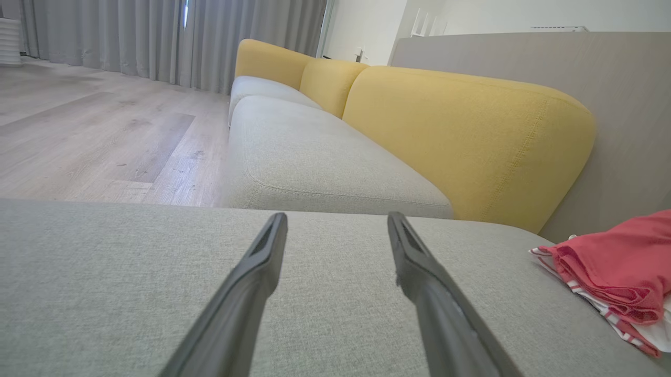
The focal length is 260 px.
Give the depth of the yellow backrest @ x=461, y=136 relative to the camera. Roughly is fine.
Approximately 0.74 m.
Looking at this photo, what's the depth of the spot at x=116, y=249? Roughly is fine.
Approximately 0.20 m.
From this vantage point, how far off is the spot at x=239, y=186? Roughly is fine.
Approximately 0.51 m.
